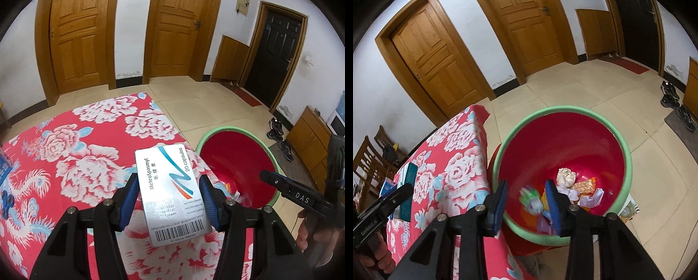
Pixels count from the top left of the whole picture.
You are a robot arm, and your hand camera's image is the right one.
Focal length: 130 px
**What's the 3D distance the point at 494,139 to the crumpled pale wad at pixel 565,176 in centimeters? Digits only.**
88.9

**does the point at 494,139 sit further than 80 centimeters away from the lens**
yes

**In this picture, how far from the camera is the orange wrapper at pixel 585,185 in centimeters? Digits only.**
36.6

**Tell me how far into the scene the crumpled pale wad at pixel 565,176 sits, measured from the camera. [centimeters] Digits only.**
38.6

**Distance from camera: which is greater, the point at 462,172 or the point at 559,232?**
point at 462,172

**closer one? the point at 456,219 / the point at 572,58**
point at 456,219

